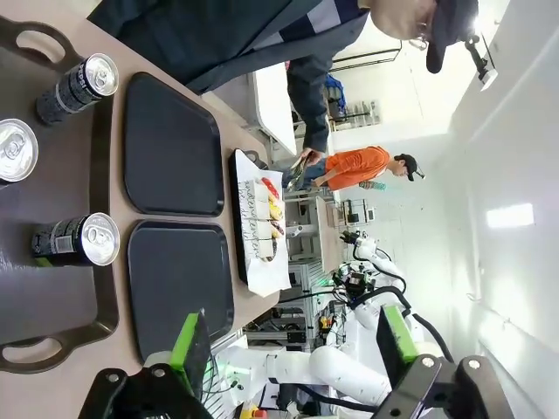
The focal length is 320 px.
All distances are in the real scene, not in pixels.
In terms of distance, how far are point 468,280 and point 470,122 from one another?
2294mm

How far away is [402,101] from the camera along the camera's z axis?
14.015 ft

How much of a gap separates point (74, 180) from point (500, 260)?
4221 mm

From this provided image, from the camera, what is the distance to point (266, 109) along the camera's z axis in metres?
1.318

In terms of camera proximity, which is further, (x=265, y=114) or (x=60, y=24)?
(x=265, y=114)

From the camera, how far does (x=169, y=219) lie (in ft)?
1.929

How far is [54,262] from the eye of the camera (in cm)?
27.8

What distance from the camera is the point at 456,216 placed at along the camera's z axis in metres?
4.275

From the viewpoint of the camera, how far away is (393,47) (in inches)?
155.69

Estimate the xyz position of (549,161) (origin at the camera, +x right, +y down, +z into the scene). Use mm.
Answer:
(2606, -509, 2223)

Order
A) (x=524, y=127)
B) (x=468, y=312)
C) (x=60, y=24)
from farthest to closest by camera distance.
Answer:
(x=468, y=312) > (x=524, y=127) > (x=60, y=24)

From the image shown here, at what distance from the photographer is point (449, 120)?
405.9cm

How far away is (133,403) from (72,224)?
0.235m

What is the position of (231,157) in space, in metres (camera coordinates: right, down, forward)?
(-0.133, -0.155, 0.857)

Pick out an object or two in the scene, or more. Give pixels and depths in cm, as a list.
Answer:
- donuts (272, 210): 103.5 cm
- black trays (170, 144): 60.0 cm
- Pepsi cans (79, 240): 24.9 cm
- brown tray (52, 298): 31.2 cm

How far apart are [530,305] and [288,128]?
3.177m

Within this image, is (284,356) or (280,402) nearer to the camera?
(284,356)

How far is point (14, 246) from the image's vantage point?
0.270 m
